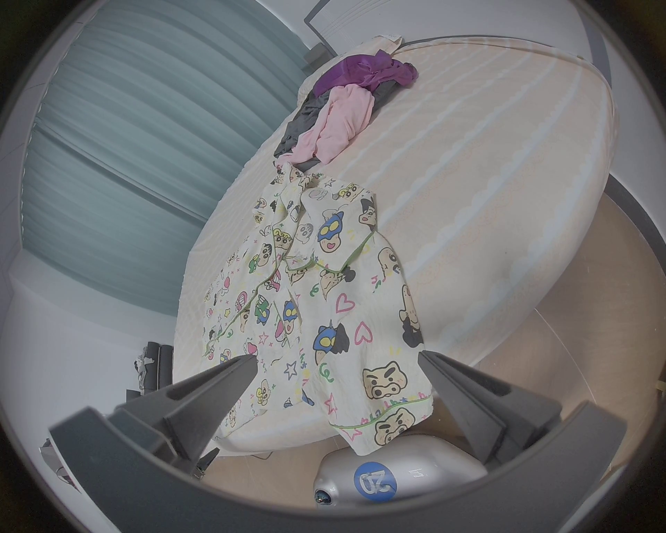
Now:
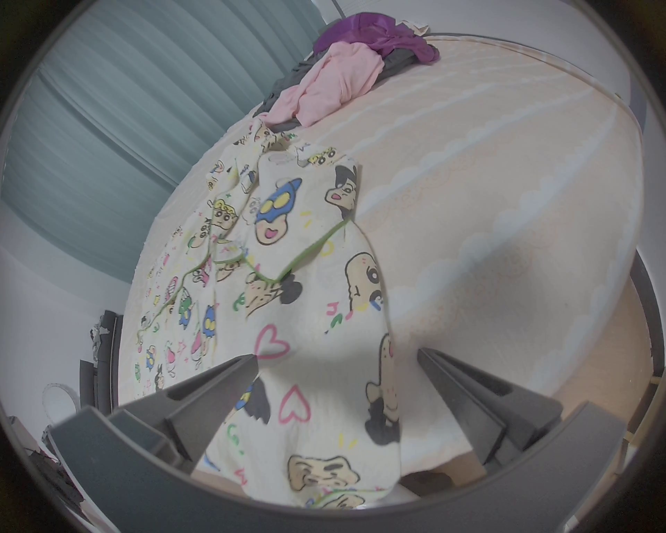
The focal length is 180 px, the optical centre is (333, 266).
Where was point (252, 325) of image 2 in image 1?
[331, 297]
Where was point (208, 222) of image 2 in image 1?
[268, 246]
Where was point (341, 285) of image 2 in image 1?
[376, 266]
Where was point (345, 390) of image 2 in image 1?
[388, 317]
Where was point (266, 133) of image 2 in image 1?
[297, 173]
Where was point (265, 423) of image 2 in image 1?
[346, 351]
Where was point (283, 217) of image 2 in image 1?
[337, 235]
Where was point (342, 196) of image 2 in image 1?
[368, 217]
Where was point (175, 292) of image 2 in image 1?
[248, 302]
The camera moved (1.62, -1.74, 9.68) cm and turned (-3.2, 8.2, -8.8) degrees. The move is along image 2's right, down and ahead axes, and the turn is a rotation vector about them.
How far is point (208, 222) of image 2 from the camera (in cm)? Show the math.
Match in image 1: (268, 246)
Lens distortion: too large to triangulate
Depth ≈ 24.5 cm
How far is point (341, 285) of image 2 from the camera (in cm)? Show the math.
Match in image 1: (376, 266)
Lens distortion: small
Corrected for the turn = (376, 266) rotated by (3.2, -8.2, 8.8) degrees = (350, 261)
Shift in y = 261 - 285 = -24 px
Pixels from centre = 261 - 266 = -5 px
Depth = (focal length × move down - pixels from centre × move ahead) / shift = (180 × (-1.74) - (-5) × 9.68) / (-24) = (-313.2 - (-48.4)) / (-24) = -264.8 / (-24) = 11.0 cm
